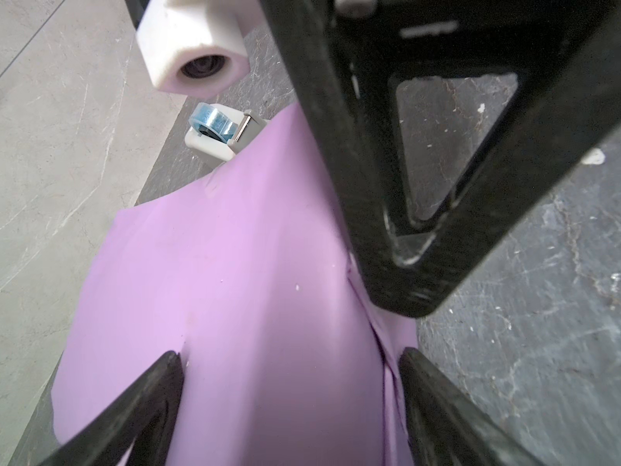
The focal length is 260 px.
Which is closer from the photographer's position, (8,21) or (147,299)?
(147,299)

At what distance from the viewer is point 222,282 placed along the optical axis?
0.318 ft

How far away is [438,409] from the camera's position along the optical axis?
0.068 m

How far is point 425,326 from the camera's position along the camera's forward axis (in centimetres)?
12.9

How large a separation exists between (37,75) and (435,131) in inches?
22.58

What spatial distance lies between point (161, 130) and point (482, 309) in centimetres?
60.8

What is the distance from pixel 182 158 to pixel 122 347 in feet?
1.116

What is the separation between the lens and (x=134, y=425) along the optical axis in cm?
6.8

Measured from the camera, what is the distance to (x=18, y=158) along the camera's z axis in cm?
35.1

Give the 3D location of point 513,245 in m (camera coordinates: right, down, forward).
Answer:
(0.089, 0.005, 0.122)

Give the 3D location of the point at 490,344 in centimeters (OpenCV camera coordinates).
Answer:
(7.3, 4.2, 11.4)

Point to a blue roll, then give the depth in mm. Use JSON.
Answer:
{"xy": [220, 129], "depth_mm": 249}

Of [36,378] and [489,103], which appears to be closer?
[489,103]

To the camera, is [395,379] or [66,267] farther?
[66,267]

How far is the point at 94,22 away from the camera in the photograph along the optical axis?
1.408 ft

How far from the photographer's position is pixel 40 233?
37.2cm

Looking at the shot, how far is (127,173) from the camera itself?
1.539 ft

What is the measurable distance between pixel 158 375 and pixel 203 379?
0.050 ft
